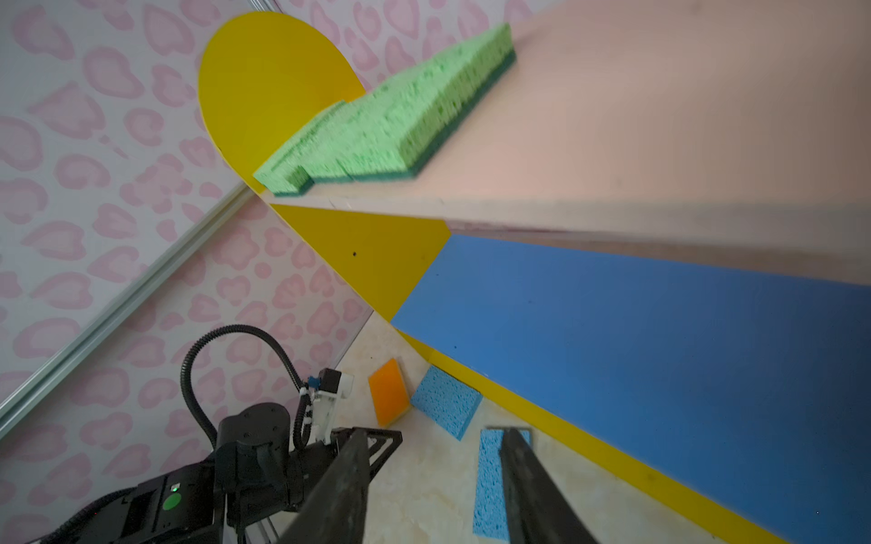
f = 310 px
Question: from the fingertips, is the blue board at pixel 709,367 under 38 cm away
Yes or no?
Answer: yes

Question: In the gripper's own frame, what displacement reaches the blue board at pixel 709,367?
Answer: right: 24.3 cm / down: 10.0 cm / forward: 13.8 cm

